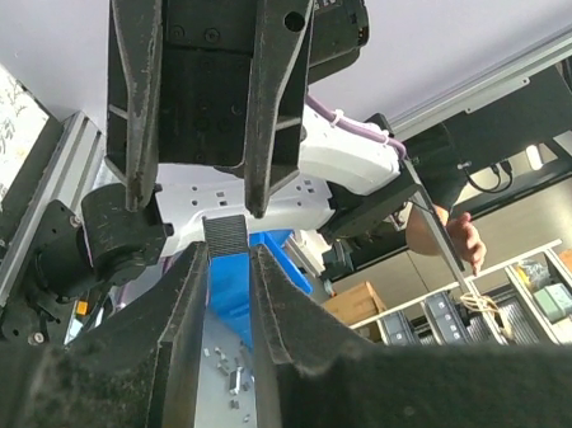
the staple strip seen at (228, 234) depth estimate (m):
0.153
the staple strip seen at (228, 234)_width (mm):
13
